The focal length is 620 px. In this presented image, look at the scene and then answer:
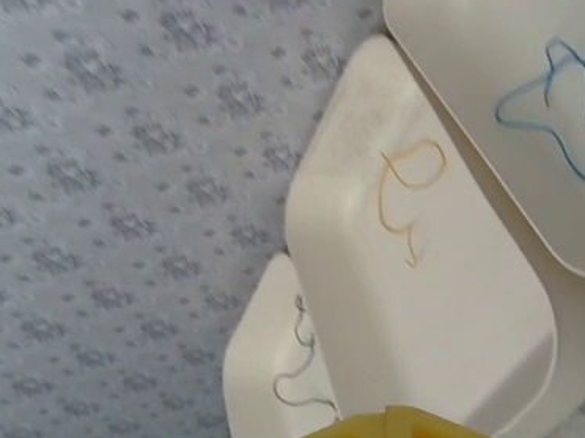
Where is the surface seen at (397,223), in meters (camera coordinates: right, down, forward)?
(0.105, 0.005, 0.610)

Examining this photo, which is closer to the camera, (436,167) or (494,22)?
(494,22)

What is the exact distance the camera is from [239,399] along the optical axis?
80.1 centimetres

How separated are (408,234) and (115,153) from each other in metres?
0.29

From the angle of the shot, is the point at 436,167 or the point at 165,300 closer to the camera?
the point at 436,167

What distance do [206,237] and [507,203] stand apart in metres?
0.40

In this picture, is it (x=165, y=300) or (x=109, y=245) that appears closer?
(x=109, y=245)

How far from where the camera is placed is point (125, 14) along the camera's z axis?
513 mm

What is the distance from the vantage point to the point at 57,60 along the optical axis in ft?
1.73

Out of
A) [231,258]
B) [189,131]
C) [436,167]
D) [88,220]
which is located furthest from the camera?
[231,258]

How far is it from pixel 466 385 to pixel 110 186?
385mm

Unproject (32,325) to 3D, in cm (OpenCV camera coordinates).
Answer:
(-29.2, 12.1, 74.2)

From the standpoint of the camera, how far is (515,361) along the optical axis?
45.0 cm

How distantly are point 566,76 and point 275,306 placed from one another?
45.7 centimetres

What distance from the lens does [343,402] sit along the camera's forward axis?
1.773 ft

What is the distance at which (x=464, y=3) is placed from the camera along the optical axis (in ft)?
1.72

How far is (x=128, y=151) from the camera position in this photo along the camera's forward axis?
605mm

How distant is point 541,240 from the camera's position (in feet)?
1.20

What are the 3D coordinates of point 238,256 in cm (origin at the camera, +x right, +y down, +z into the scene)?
(-6.2, 4.4, 74.3)

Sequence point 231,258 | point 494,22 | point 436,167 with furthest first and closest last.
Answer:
point 231,258 → point 436,167 → point 494,22

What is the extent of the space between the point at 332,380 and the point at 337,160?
234 millimetres

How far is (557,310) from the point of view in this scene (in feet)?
1.08

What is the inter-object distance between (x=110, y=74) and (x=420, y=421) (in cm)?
51.6
